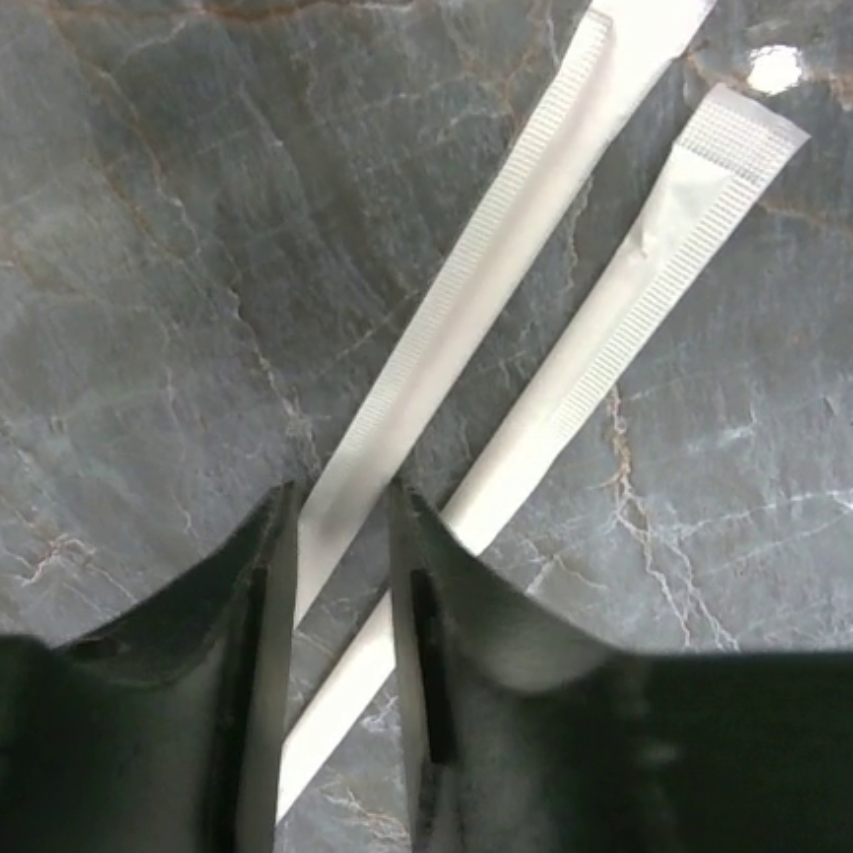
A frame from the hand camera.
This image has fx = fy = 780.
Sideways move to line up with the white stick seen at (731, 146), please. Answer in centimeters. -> 5.8 to the right
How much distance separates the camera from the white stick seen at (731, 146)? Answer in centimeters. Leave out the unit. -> 11.3
